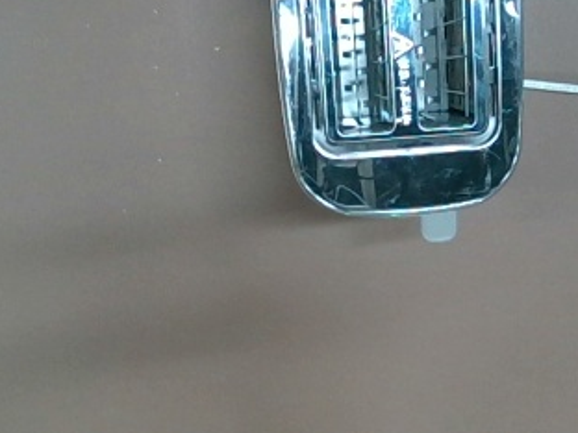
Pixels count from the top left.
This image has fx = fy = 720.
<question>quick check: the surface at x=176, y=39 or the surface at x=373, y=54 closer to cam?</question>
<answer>Looks like the surface at x=373, y=54.</answer>
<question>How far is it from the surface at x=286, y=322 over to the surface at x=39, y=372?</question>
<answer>Best guess: 23.4 centimetres.</answer>
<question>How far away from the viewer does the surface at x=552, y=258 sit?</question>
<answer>The surface at x=552, y=258 sits about 64.3 centimetres away.</answer>
